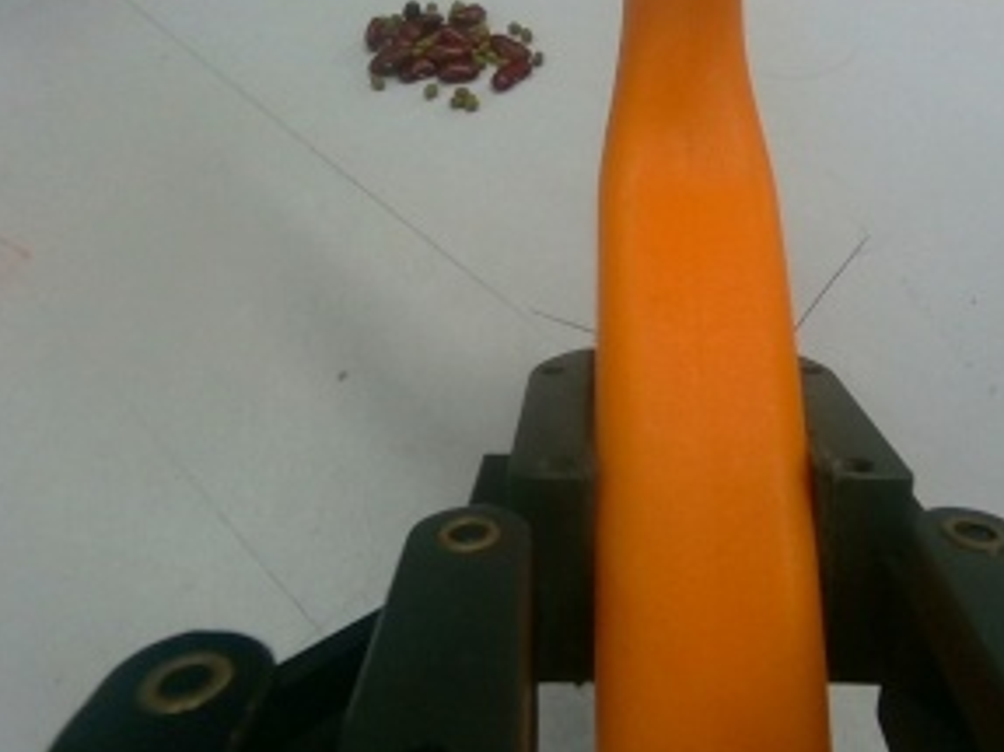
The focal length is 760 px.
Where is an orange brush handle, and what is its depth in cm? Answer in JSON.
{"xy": [715, 718], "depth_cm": 7.0}
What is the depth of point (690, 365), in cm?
8.8
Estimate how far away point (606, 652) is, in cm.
7.5
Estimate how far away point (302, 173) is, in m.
0.246
